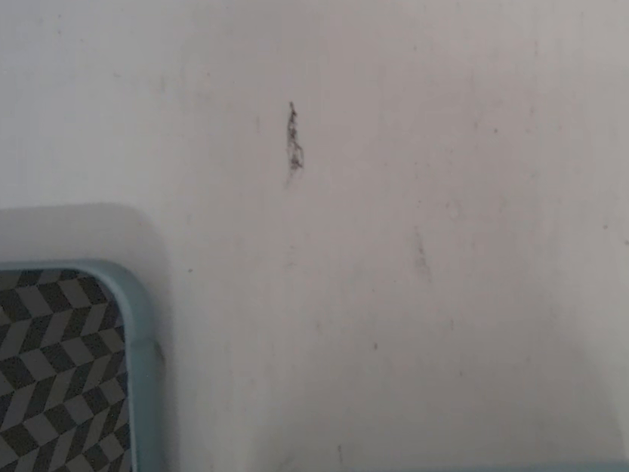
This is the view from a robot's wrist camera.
What's the camera depth reading for point x=53, y=316?
A) 16.7 inches B) 8.6 inches C) 32.4 inches D) 4.4 inches
Answer: D
How far away does point x=306, y=448 sit from the point where this was shot?
A) 6.6 inches B) 4.3 inches
Answer: B
Let me know the depth of point x=479, y=61.
A) 3.8 inches B) 2.0 inches C) 7.3 inches D) 1.1 inches
Answer: A
From this vantage point, how far off is point x=194, y=380?
A) 1.3 inches B) 2.0 inches C) 4.6 inches D) 3.0 inches
Answer: C
quick q: point x=612, y=356 under 7 inches from the cam?
A) Yes B) No
Answer: A
does point x=587, y=62 exceed 2 inches in distance from the camera
A) No B) Yes
Answer: B
Guess how far point x=454, y=208 is from the lens.
A) 2.4 inches B) 3.9 inches C) 1.4 inches D) 0.9 inches
Answer: B
Can you estimate how far point x=306, y=448 is from point x=454, y=208?
A) 14.9 inches B) 2.2 inches C) 7.9 inches D) 4.2 inches
Answer: B
